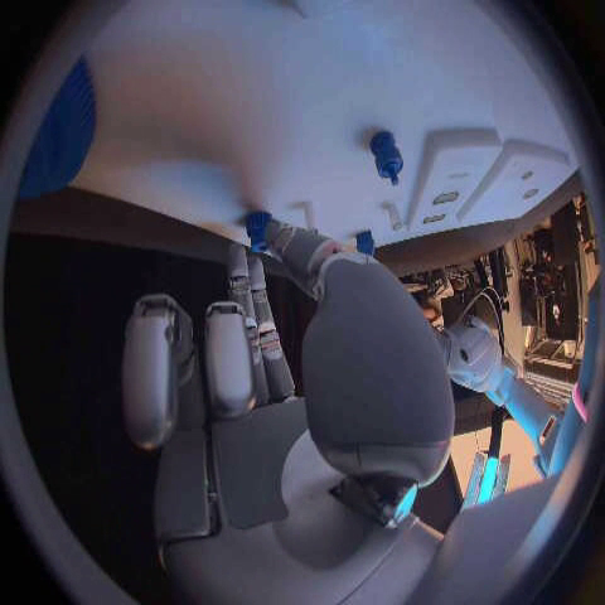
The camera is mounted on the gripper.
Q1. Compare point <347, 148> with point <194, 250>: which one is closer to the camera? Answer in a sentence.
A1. Point <347, 148> is closest.

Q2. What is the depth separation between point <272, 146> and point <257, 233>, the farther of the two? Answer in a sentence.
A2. The gap is 0.049 meters.

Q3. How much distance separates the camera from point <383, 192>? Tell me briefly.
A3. About 0.110 meters from the camera.

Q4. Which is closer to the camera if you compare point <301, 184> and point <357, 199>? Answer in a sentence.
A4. Point <301, 184> sits closer.

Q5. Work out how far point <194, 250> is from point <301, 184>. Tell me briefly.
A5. Around 0.118 meters.

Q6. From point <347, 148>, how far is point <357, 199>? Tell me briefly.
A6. Approximately 0.051 meters.

